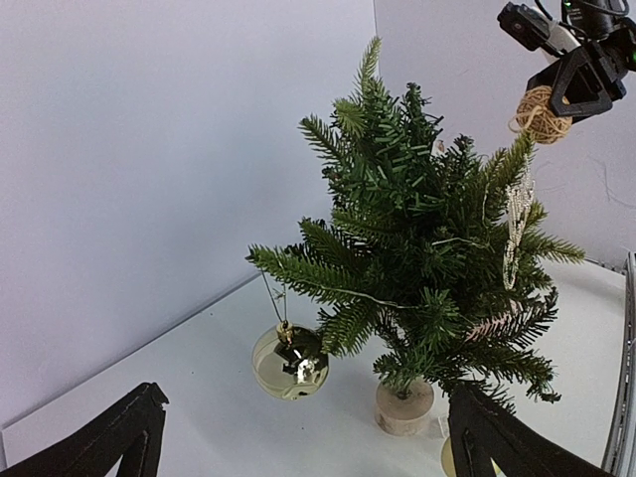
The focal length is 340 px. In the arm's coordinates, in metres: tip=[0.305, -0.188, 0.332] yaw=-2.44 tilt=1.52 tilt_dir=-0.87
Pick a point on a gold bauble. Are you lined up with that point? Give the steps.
Gold bauble: pixel (290, 362)
Going straight down, the gripper lands: below the image
Gap right in the image ≈ -0.022 m
Gap up in the image ≈ 0.095 m
Image right, in the arm's axes = (cos(yaw), sin(yaw)) = (cos(-2.44), sin(-2.44)) = (-0.764, -0.645)
Image up, in the arm's axes = (-sin(yaw), cos(yaw)) = (0.645, -0.764)
Move = gap right × image right + gap up × image up = -0.022 × (-0.764, -0.645) + 0.095 × (0.645, -0.764) = (0.078, -0.058) m
New position = tip + move = (0.305, -0.188) + (0.078, -0.058) = (0.383, -0.246) m
Distance to move = √(0.078² + (-0.058)²) = 0.097 m
Lined up (within 0.02 m)? 0.097 ≥ 0.02, so no
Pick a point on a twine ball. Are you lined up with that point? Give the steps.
Twine ball: pixel (535, 118)
Going straight down, the gripper lands: below the image
Gap right in the image ≈ 0.211 m
Gap up in the image ≈ 0.211 m
Image right, in the arm's axes = (cos(yaw), sin(yaw)) = (cos(-2.44), sin(-2.44)) = (-0.764, -0.645)
Image up, in the arm's axes = (-sin(yaw), cos(yaw)) = (0.645, -0.764)
Move = gap right × image right + gap up × image up = 0.211 × (-0.764, -0.645) + 0.211 × (0.645, -0.764) = (-0.025, -0.297) m
New position = tip + move = (0.305, -0.188) + (-0.025, -0.297) = (0.280, -0.485) m
Distance to move = √((-0.025)² + (-0.297)²) = 0.298 m
Lined up (within 0.02 m)? 0.298 ≥ 0.02, so no
